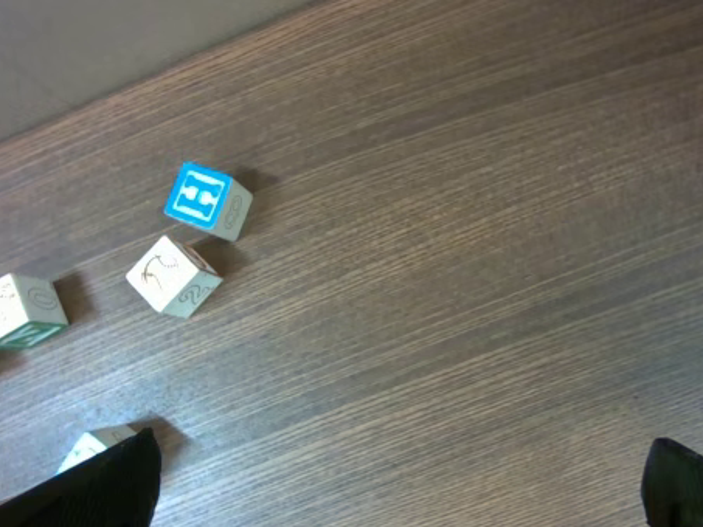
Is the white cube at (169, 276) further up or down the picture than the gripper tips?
up
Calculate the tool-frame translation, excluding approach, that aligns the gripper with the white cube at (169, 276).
left by 4.8in, then down by 1.4in
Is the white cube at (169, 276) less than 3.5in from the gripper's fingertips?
no
